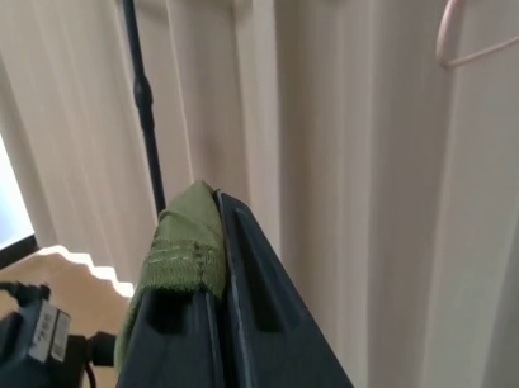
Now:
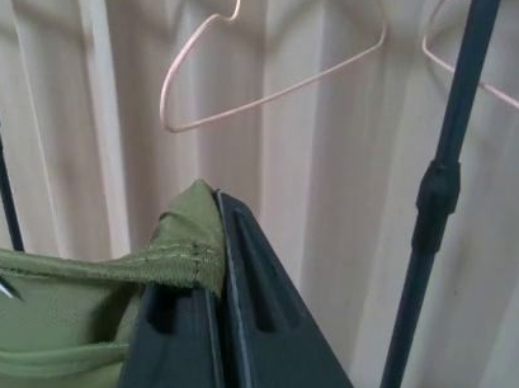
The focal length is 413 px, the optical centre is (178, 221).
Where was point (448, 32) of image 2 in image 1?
out of view
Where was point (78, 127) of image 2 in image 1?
[231, 103]
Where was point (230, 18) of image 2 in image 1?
out of view
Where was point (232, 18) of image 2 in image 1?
out of view
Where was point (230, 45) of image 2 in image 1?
out of view
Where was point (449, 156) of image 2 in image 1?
out of view
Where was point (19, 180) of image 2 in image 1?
[162, 162]
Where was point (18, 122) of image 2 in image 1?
[164, 102]
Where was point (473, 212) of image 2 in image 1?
out of view
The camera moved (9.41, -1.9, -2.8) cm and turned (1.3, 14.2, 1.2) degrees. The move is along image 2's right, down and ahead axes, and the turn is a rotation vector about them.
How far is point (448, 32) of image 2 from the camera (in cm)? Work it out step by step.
Same point in image 1: out of view, so can't triangulate
Depth by eye ~ 48.3 cm
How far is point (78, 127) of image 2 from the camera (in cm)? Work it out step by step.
Same point in image 1: (231, 103)
Lens distortion: small
Corrected for the turn = (231, 103) rotated by (-1.3, -14.2, -1.2) degrees = (126, 113)
Shift in x = 126 - 78 = 48 px
Pixels from centre = 126 - 178 = -52 px
Depth = (focal length * move right - pixels from centre * move ahead) / shift = (413 * 9.41 - (-52) * (-2.8)) / 48 = (3886.33 - 145.6) / 48 = 3740.73 / 48 = 77.9 cm
